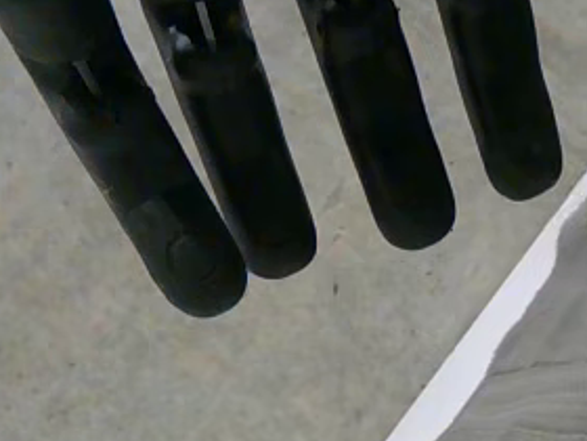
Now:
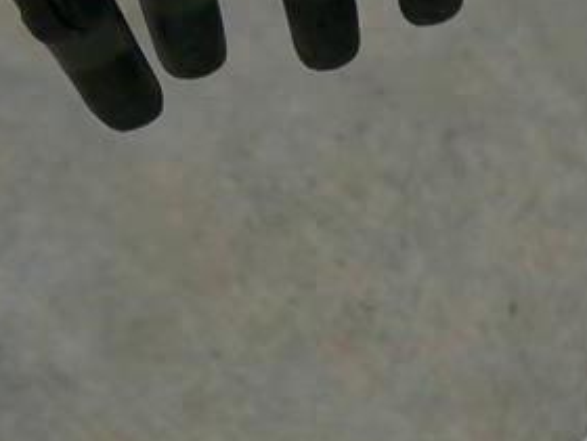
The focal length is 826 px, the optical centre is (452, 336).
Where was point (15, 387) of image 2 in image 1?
out of view
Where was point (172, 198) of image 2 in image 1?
[10, 229]
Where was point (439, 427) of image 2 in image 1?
[285, 402]
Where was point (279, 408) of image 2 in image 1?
[136, 405]
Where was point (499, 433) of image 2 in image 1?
[341, 400]
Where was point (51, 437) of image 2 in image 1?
out of view
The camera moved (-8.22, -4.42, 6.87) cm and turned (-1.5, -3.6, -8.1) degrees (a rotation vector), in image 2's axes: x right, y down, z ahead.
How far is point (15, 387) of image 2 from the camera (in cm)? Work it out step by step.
Same point in image 1: out of view, so can't triangulate
Depth by eye ≈ 52.6 cm
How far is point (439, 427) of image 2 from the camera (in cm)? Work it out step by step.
Same point in image 1: (285, 402)
Lens distortion: small
Corrected for the turn = (285, 402) rotated by (1.5, 3.6, 8.1) degrees = (332, 360)
Shift in x = 332 − 439 = -107 px
Pixels from centre = 332 − 452 = -120 px
Depth = (focal length × move right − pixels from centre × move ahead) ÷ shift = (826 × (-8.22) − (-120) × 6.87) ÷ (-107) = (-6789.72 − (-824.4)) ÷ (-107) = -5965.32 ÷ (-107) = 55.8 cm
